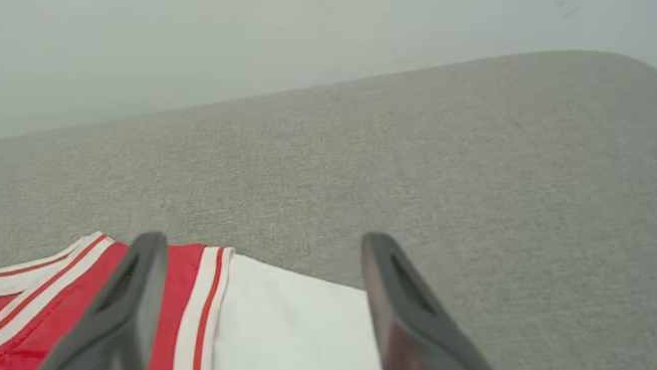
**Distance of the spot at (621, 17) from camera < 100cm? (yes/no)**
Yes.

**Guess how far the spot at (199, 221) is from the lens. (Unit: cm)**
Somewhere near 30.3cm.

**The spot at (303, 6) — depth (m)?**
About 0.584m from the camera.

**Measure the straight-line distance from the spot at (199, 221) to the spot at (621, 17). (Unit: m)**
About 0.590m.

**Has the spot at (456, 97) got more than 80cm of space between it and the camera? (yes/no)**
No.

